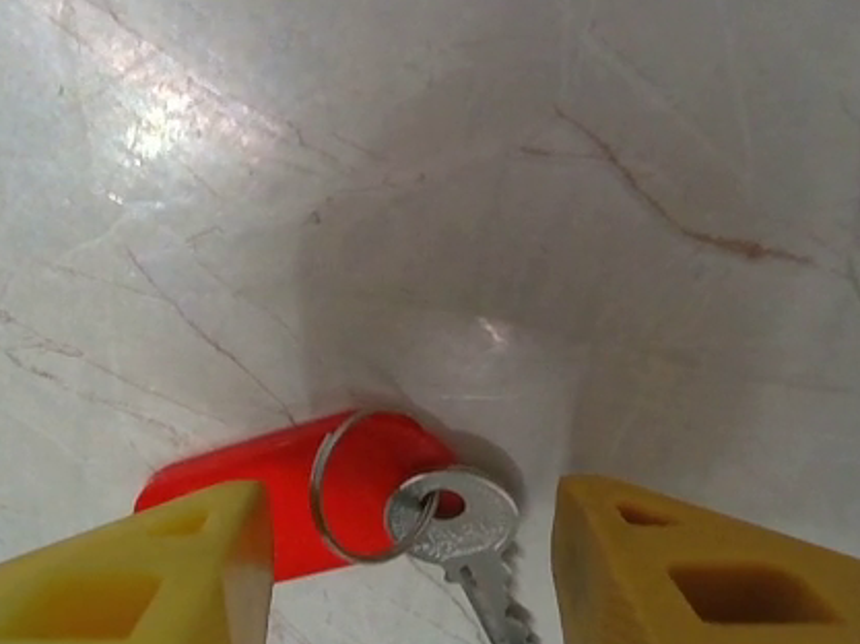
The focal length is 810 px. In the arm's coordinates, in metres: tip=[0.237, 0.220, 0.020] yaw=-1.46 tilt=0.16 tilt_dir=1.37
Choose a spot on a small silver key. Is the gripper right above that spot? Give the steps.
Small silver key: pixel (462, 539)
Where the gripper would land: (417, 488)
Offset right in the picture: about 0.005 m
Offset up in the picture: about -0.009 m
Picture right, in the arm's axes = (cos(yaw), sin(yaw)) = (cos(-1.46), sin(-1.46)) = (0.111, -0.994)
Picture up, in the arm's axes = (-sin(yaw), cos(yaw)) = (0.994, 0.111)
Move = offset right * picture right + offset up * picture up = 0.005 * (0.111, -0.994) + (-0.009) * (0.994, 0.111) = (-0.008, -0.006) m
Goal = tip + move = (0.237, 0.220) + (-0.008, -0.006) = (0.229, 0.214) m
Distance to move = sqrt((-0.008)^2 + (-0.006)^2) = 0.010 m
Lined up (within 0.02 m)? 0.010 < 0.02, so yes
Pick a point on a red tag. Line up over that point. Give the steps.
Red tag: pixel (287, 490)
Where the gripper would land: (417, 488)
Offset right in the picture: about -0.017 m
Offset up in the picture: about -0.003 m
Picture right, in the arm's axes = (cos(yaw), sin(yaw)) = (cos(-1.46), sin(-1.46)) = (0.111, -0.994)
Picture up, in the arm's axes = (-sin(yaw), cos(yaw)) = (0.994, 0.111)
Move = offset right * picture right + offset up * picture up = -0.017 * (0.111, -0.994) + (-0.003) * (0.994, 0.111) = (-0.005, 0.017) m
Goal = tip + move = (0.237, 0.220) + (-0.005, 0.017) = (0.232, 0.237) m
Distance to move = sqrt((-0.005)^2 + 0.017^2) = 0.018 m
Lined up before moving (within 0.02 m)? 0.018 < 0.02, so yes
